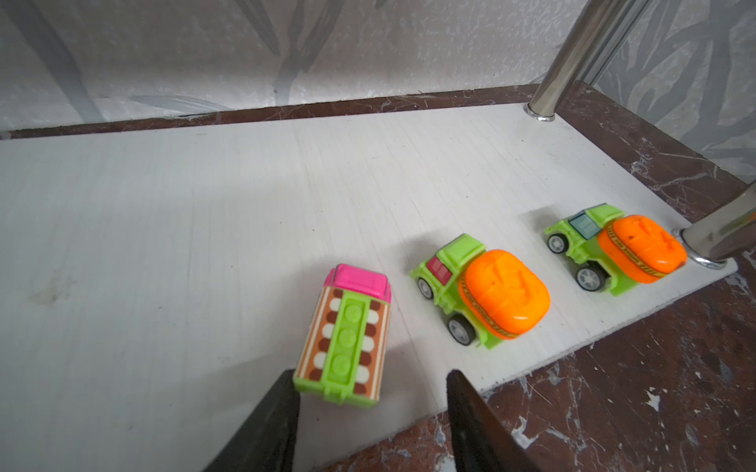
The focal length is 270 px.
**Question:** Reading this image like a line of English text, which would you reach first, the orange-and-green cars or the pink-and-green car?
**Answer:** the pink-and-green car

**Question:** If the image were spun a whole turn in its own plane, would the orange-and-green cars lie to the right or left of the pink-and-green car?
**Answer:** right

